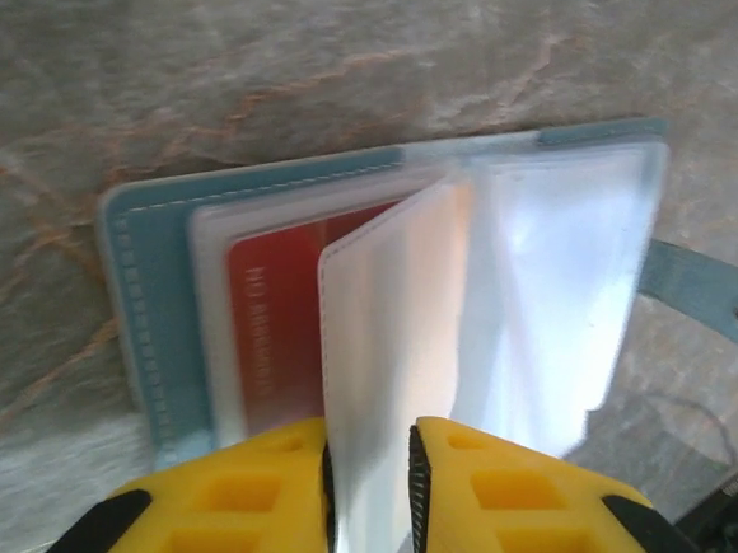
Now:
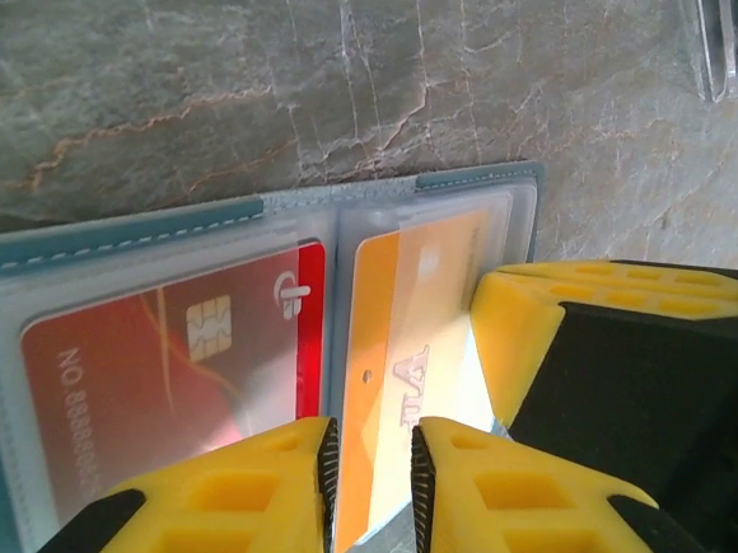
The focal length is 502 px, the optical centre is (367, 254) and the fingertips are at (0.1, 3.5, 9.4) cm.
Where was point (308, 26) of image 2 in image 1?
out of view
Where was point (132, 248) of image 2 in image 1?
[300, 186]
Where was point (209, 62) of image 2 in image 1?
[363, 26]
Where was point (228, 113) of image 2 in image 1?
[376, 72]
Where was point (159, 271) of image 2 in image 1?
[321, 206]
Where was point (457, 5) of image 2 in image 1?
out of view
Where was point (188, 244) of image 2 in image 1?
[342, 185]
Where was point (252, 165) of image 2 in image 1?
[394, 119]
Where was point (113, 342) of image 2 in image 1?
[288, 263]
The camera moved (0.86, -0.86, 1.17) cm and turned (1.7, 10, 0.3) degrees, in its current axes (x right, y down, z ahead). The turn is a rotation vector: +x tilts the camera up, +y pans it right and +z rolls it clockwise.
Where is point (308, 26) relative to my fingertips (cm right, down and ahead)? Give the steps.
In image 1: out of view, so can't triangulate
Estimated depth ≈ 9.2 cm
Right of the camera = (x − centre x) × depth ÷ focal length = (308 − 367) × 9.2 ÷ 502 = -1.1 cm
Down from the camera = (y − centre y) × depth ÷ focal length = (26 − 254) × 9.2 ÷ 502 = -4.2 cm
From the fingertips = (right, down, depth) − fingertips = (-1.1, -4.2, 9.2) − (0.1, 3.5, 9.4) = (-1.2, -7.7, -0.2) cm
Would closing now pinch that exact spot? no
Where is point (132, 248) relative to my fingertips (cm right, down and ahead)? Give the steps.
In image 1: (300, 186)
Lens distortion: small
Without the rotation = (300, 186) rotated by (-1.7, -10, -0.3) degrees = (208, 199)
Shift in x = 208 − 132 = 76 px
Pixels from centre = 208 − 367 = -159 px
Depth = (focal length × move right − pixels from centre × move ahead) ÷ shift = (502 × 0.86 − (-159) × 1.17) ÷ 76 = (431.72 − (-186.03)) ÷ 76 = 617.75 ÷ 76 = 8.1 cm
Right of the camera = (x − centre x) × depth ÷ focal length = (132 − 367) × 8.1 ÷ 502 = -3.8 cm
Down from the camera = (y − centre y) × depth ÷ focal length = (248 − 254) × 8.1 ÷ 502 = -0.1 cm
From the fingertips = (right, down, depth) − fingertips = (-3.8, -0.1, 8.1) − (0.1, 3.5, 9.4) = (-3.9, -3.6, -1.3) cm
Would closing now pinch that exact spot? no
